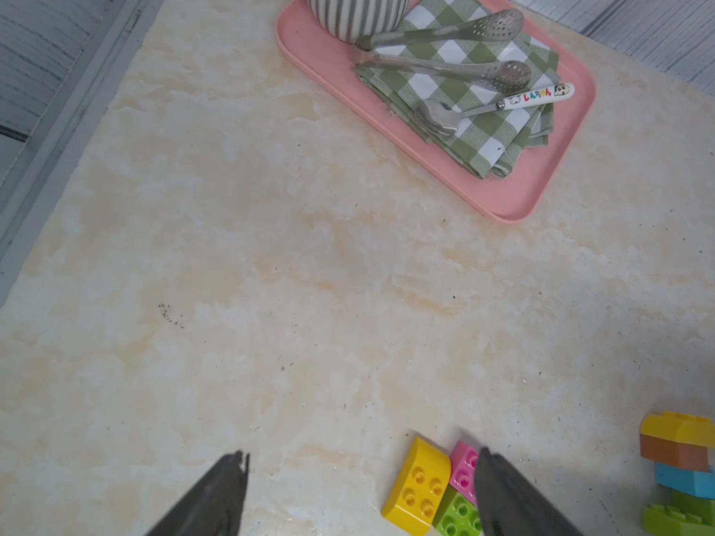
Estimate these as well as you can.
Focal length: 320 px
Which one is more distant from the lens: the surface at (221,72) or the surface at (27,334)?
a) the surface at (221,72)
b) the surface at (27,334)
a

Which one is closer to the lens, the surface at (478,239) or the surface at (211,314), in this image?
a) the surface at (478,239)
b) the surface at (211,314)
b

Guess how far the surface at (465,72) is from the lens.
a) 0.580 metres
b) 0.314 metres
b

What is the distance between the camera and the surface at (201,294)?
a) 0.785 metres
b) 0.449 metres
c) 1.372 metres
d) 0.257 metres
d

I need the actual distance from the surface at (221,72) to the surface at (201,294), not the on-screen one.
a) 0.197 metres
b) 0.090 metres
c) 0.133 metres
a

